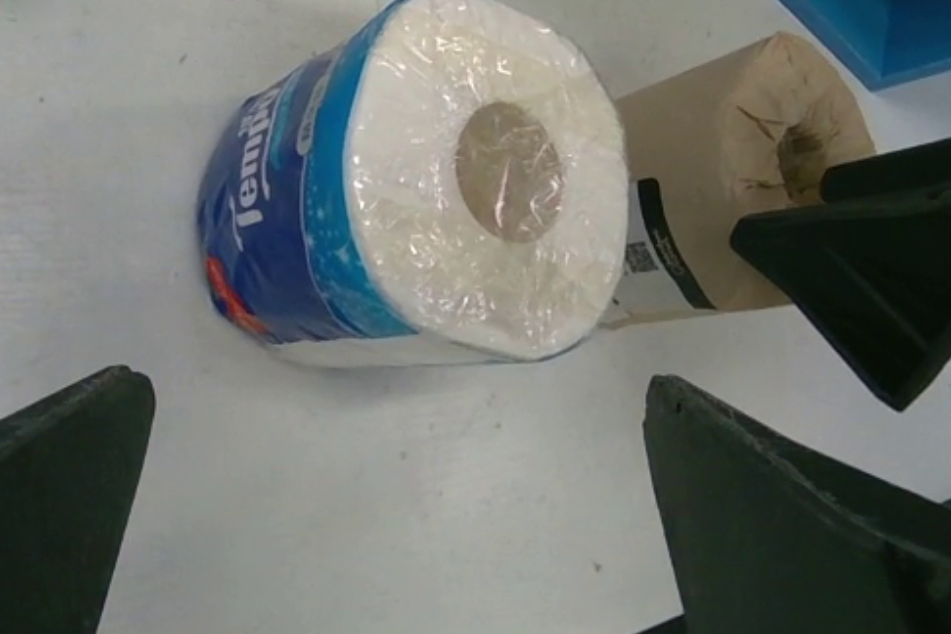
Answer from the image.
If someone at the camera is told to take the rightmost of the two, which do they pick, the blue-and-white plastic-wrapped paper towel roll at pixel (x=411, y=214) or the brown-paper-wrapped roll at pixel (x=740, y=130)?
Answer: The brown-paper-wrapped roll
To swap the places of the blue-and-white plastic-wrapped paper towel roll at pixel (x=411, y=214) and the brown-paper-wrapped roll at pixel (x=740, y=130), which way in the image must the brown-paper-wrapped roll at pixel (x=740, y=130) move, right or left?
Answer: Left
